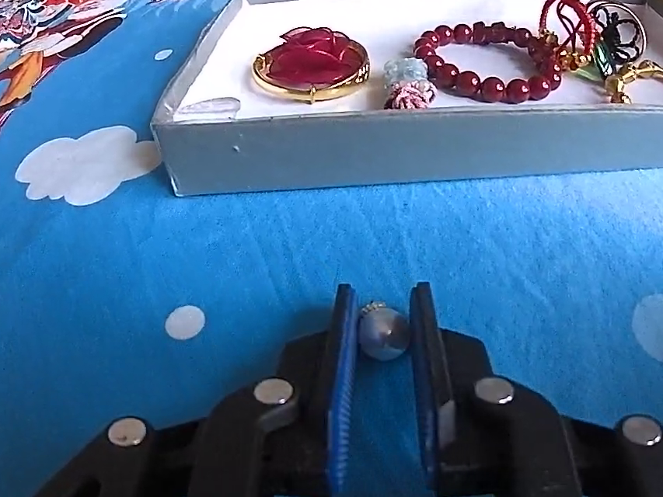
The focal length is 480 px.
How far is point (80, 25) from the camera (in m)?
0.347
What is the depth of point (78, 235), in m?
0.157
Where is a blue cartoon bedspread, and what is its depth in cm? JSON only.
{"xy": [504, 248], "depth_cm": 15.2}
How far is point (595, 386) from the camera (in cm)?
11.2
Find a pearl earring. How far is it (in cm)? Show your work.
Position in the image: (383, 338)
Opposite edges: (383, 302), (383, 362)
Size in the image = 362 - 302 = 60 px
Actual size ≈ 1.6 cm
Distance = focal length · actual size / size in the image = 480 · 1.6 / 60 = 12.8 cm
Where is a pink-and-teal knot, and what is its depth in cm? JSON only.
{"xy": [410, 85], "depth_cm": 20.3}
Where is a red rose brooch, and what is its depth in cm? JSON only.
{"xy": [313, 61], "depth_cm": 22.1}
